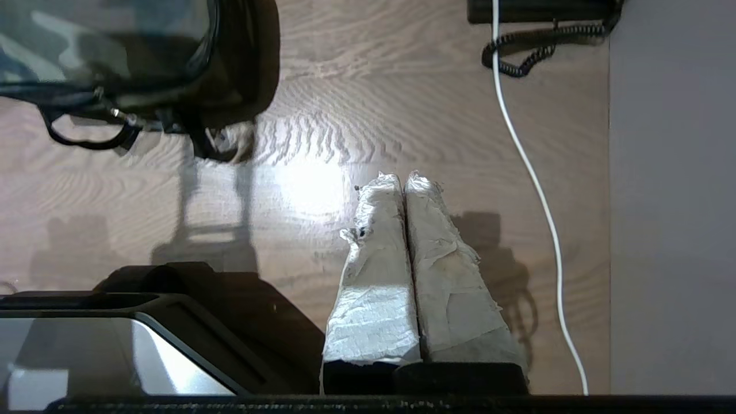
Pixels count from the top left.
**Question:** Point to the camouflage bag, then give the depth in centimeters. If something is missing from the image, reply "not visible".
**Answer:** x=110, y=46, 40.8cm

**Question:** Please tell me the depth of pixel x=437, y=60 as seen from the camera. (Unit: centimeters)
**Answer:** 56.6

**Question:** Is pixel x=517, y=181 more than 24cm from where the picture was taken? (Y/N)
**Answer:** Y.

